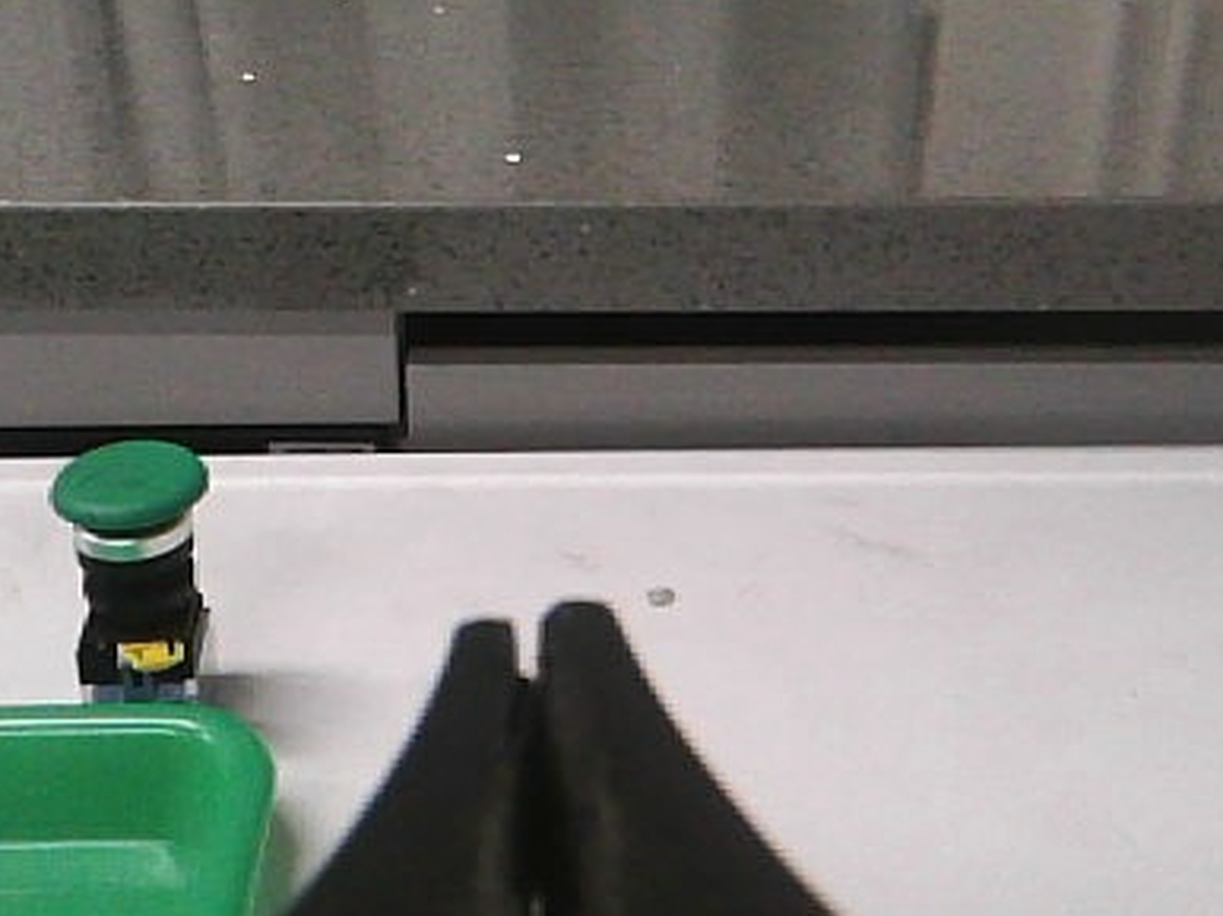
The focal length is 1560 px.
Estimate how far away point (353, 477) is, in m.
0.552
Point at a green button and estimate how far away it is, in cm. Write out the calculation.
Location: (137, 483)
Edges: (52, 488), (207, 488)
Span in pixels = 207 - 52 = 155 px
True span ~ 3.8 cm
Distance = focal length * true span / span in pixels = 1560 * 3.8 / 155 = 38.2 cm
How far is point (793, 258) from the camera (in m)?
0.532
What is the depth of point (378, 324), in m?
0.550
